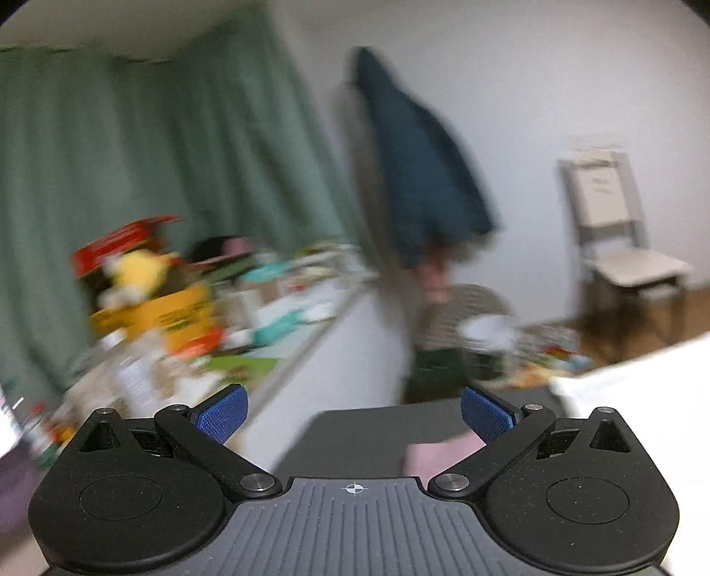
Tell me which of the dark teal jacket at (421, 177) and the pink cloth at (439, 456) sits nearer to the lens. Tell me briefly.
The pink cloth, by the look of it.
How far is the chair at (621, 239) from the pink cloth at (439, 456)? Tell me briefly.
1584 mm
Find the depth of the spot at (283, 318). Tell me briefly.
The depth is 915 mm.
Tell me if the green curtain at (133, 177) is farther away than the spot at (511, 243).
No
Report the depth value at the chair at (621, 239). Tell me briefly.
Roughly 1258 mm from the viewpoint.
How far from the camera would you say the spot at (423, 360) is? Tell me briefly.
1346 mm or so.
